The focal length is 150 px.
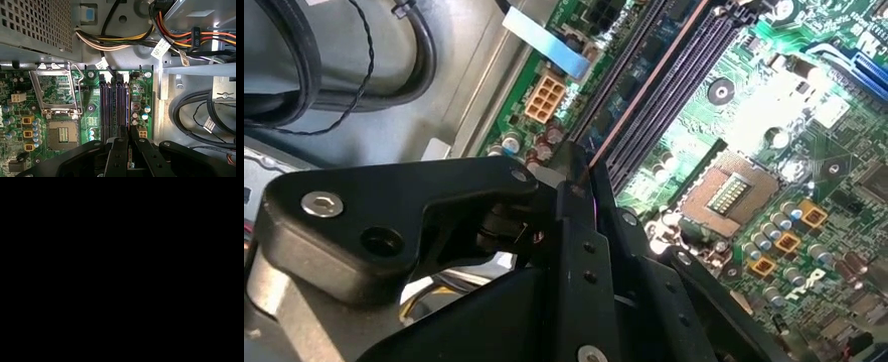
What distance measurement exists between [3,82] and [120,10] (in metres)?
0.176

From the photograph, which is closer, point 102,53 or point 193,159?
point 193,159

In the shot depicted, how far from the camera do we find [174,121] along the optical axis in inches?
7.99

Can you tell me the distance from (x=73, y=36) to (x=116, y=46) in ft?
0.169

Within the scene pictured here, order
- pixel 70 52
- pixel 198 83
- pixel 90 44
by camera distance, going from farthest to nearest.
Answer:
pixel 198 83
pixel 90 44
pixel 70 52

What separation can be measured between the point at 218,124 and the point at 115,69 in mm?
142

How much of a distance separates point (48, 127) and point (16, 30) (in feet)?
0.497

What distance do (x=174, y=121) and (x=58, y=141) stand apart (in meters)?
0.161

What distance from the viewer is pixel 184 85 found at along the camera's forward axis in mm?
199

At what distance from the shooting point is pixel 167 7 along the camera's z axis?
0.124 m

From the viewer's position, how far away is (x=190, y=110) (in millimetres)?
206

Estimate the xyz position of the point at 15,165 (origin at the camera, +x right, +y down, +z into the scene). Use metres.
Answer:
(-0.141, 0.102, 0.197)

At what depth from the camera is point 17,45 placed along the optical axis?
2.64 inches

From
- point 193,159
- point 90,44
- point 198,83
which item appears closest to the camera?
point 193,159

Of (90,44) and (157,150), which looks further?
(90,44)

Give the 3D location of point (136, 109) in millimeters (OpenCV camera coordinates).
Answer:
(23, 24, 183)

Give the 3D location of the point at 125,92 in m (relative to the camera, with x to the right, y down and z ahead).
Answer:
(0.009, 0.003, 0.178)

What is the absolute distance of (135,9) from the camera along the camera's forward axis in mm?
184

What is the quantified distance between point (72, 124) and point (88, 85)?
56mm

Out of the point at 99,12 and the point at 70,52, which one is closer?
the point at 70,52

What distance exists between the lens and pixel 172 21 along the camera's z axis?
14.0 centimetres

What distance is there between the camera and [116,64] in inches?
7.53

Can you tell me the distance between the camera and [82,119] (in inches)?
7.55
